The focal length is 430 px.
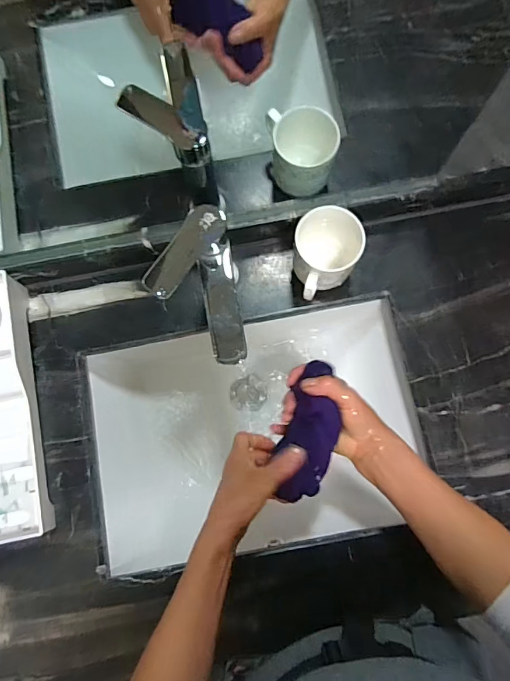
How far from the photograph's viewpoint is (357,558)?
516mm

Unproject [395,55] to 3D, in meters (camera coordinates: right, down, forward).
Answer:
(0.207, -0.419, 0.674)

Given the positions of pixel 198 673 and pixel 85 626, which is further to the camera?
pixel 85 626

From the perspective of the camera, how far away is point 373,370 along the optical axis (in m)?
0.657

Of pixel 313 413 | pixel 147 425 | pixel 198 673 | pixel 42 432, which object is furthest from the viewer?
pixel 147 425

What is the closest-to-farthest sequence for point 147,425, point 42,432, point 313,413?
point 313,413 → point 42,432 → point 147,425

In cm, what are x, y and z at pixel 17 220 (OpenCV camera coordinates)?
(-33.4, -16.6, 61.8)

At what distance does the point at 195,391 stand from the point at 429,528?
40.0cm

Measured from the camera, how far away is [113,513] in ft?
1.954

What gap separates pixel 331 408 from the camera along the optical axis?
0.483m

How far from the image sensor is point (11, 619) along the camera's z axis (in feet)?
1.660

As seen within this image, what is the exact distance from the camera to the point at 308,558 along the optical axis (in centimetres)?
52.4

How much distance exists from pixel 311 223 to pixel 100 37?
505mm

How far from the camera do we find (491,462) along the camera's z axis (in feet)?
1.780

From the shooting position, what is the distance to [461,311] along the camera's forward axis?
1.919ft

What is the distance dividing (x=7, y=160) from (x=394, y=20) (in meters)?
0.605

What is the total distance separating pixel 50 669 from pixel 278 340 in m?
0.536

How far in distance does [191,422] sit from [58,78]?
1.886 ft

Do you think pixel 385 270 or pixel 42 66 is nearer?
pixel 385 270

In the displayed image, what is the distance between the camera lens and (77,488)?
0.543 meters

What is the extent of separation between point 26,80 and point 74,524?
64.9 cm

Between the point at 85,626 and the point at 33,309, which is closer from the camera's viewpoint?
the point at 85,626

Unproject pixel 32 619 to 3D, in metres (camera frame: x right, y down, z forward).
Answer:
(-0.272, 0.341, 0.503)
